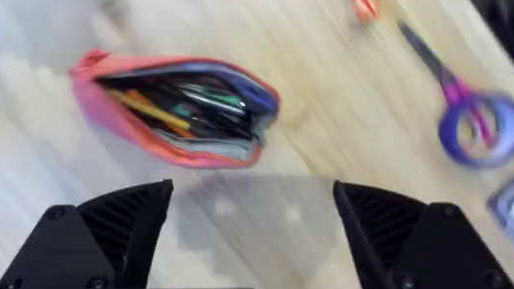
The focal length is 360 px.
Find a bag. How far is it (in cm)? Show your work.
Pixel: (188, 105)
Edges: (80, 104), (276, 117)
Span in pixels = √((276 - 80)² + (117 - 104)²) = 196 px
Actual span ≈ 21.3 cm
Depth = focal length · actual span / span in pixels = 360 · 21.3 / 196 = 39.1 cm
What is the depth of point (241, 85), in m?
0.38
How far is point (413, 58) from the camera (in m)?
0.47
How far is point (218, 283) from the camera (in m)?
0.43
